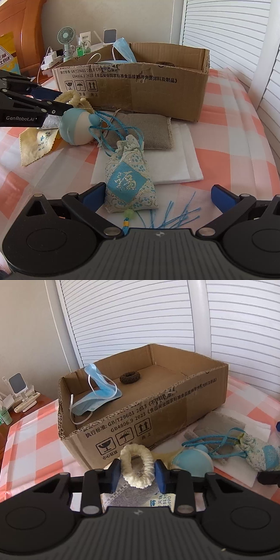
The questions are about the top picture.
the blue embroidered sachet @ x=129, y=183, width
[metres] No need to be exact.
0.04 metres
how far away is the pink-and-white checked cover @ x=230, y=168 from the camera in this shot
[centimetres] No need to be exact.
17 centimetres
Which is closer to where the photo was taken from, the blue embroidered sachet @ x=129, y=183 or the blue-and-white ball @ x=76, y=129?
the blue embroidered sachet
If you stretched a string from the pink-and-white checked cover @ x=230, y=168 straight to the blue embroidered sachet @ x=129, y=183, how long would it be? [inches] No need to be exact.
5 inches
